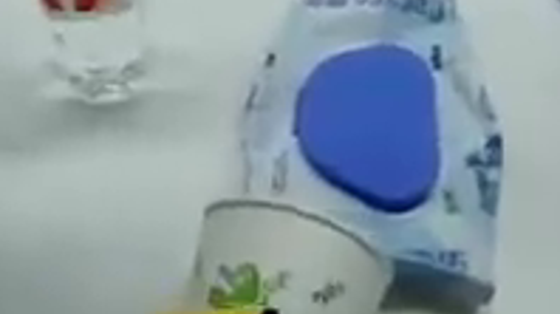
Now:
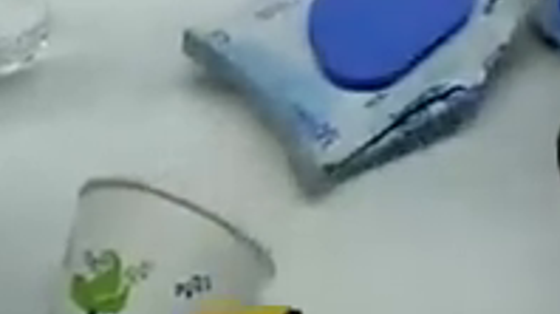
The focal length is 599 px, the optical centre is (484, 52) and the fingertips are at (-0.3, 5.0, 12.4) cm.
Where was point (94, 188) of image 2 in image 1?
[222, 207]
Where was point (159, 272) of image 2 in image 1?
[296, 282]
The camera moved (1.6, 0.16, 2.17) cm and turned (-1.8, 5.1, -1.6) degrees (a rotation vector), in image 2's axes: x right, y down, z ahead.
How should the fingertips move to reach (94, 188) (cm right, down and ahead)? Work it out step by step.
Match in image 1: (222, 207)
Lens distortion: too large to triangulate
Depth by eye ≈ 16.1 cm
Right of the camera ≈ -12.7 cm
Down from the camera ≈ 4.4 cm
From the fingertips = (right, down, depth) - fingertips = (-12.7, 4.4, 16.1) - (-0.3, 5.0, 12.4) = (-12.4, -0.6, 3.7) cm
Between the fingers? no
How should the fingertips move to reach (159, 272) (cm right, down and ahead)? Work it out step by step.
Match in image 1: (296, 282)
Lens distortion: too large to triangulate
Depth by eye ≈ 14.6 cm
Right of the camera ≈ -9.4 cm
Down from the camera ≈ 6.4 cm
From the fingertips = (right, down, depth) - fingertips = (-9.4, 6.4, 14.6) - (-0.3, 5.0, 12.4) = (-9.1, 1.4, 2.2) cm
Between the fingers? no
